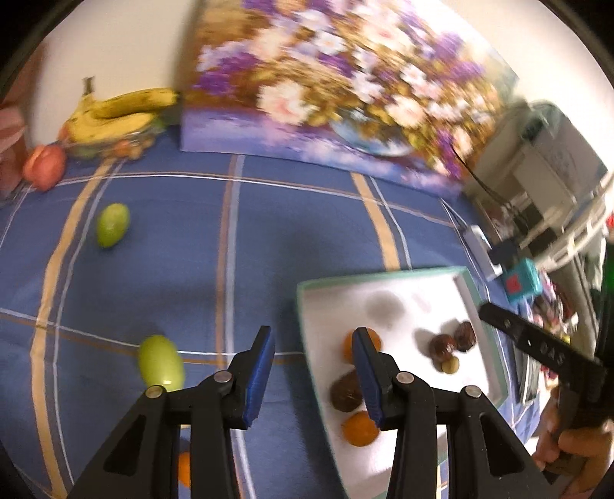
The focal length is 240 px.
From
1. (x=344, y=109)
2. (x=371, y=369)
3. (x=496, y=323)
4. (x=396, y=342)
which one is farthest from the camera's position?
(x=344, y=109)

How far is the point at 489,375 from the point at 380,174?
398 mm

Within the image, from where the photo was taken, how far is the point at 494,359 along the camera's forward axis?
10.27 inches

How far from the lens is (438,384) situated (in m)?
0.233

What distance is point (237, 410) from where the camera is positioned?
0.200ft

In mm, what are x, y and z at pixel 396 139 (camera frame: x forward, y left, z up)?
(345, -149, 227)

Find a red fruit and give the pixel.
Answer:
(44, 166)

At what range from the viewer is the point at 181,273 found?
0.682 feet

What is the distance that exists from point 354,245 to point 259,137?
0.708 ft

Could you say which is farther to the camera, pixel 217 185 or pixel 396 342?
pixel 217 185

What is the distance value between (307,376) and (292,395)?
23mm

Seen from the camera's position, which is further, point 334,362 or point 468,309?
point 468,309

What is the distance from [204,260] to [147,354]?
11.3cm

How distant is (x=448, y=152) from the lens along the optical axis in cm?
37.3

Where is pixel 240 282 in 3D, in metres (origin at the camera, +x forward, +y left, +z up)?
(0.224, 0.069, -0.013)

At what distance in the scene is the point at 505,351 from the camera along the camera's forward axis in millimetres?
305

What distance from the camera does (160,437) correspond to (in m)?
0.044

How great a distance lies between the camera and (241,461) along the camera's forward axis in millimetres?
143
